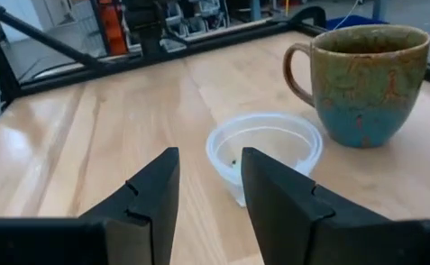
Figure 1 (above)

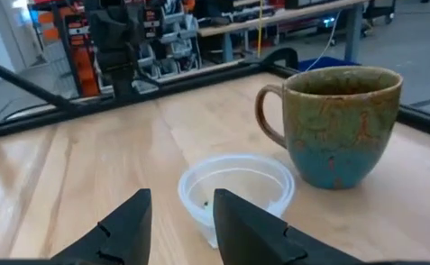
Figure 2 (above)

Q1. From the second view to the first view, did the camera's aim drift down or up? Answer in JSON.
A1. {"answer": "down"}

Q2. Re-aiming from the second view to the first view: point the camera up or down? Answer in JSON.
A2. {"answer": "down"}

